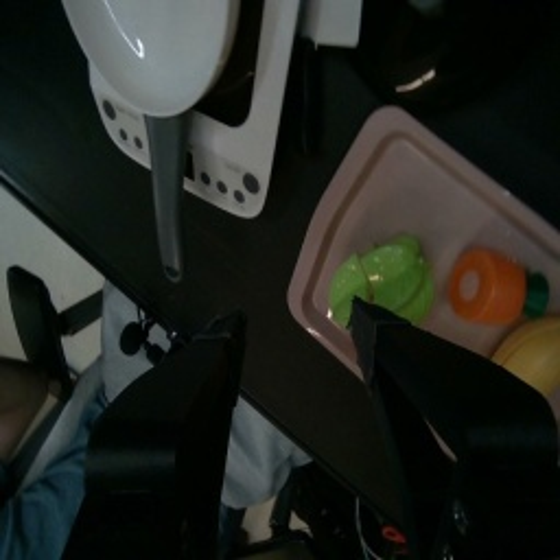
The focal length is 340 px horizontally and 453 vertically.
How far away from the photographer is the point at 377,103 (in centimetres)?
22.5

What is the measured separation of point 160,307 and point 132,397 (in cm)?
31.6

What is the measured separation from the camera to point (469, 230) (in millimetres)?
233

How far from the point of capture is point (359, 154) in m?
0.232

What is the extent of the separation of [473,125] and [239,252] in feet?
0.635

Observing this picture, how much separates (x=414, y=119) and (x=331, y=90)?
0.185ft

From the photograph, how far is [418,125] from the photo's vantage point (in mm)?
217

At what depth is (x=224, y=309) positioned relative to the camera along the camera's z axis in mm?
343

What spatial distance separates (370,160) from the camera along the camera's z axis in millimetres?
234

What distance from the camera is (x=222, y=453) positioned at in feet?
0.361

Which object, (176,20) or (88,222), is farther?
(88,222)

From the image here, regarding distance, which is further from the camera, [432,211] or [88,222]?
[88,222]

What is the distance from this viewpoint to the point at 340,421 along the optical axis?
1.113ft

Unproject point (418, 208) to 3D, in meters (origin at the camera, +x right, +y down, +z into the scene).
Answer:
(0.096, -0.037, 0.241)

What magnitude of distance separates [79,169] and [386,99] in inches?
12.28

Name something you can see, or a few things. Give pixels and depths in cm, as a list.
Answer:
- pink tray (383, 187): 24.5 cm

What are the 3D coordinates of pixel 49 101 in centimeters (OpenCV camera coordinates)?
(-23.5, -13.4, 34.3)
